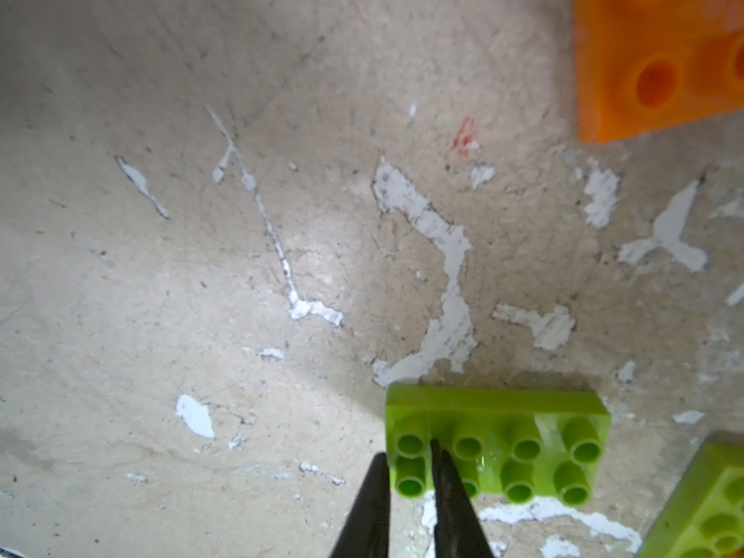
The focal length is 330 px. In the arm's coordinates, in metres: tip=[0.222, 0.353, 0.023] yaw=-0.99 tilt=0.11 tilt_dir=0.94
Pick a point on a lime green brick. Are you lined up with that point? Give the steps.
Lime green brick: at (496, 443)
Going straight down, the gripper lands at: (410, 471)
Error right in the image ≈ 0.024 m
Error up in the image ≈ 0.008 m
Image right, in the arm's axes = (cos(yaw), sin(yaw)) = (cos(-0.99), sin(-0.99)) = (0.549, -0.836)
Image up, in the arm's axes = (-sin(yaw), cos(yaw)) = (0.836, 0.549)
Move = error right · image right + error up · image up = 0.024 · (0.549, -0.836) + 0.008 · (0.836, 0.549) = (0.020, -0.016) m
Goal = tip + move = (0.222, 0.353) + (0.020, -0.016) = (0.242, 0.337) m
Distance to move = √(0.020² + (-0.016)²) = 0.026 m
Lined up (within 0.02 m)? 0.026 ≥ 0.02, so no
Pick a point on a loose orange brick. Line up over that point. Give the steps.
Loose orange brick: at (677, 58)
Going straight down, the gripper lands at: (410, 471)
Error right in the image ≈ 0.046 m
Error up in the image ≈ 0.096 m
Image right, in the arm's axes = (cos(yaw), sin(yaw)) = (cos(-0.99), sin(-0.99)) = (0.549, -0.836)
Image up, in the arm's axes = (-sin(yaw), cos(yaw)) = (0.836, 0.549)
Move = error right · image right + error up · image up = 0.046 · (0.549, -0.836) + 0.096 · (0.836, 0.549) = (0.106, 0.014) m
Goal = tip + move = (0.222, 0.353) + (0.106, 0.014) = (0.328, 0.367) m
Distance to move = √(0.106² + 0.014²) = 0.107 m
Lined up before the move (within 0.02 m)? 0.107 ≥ 0.02, so no
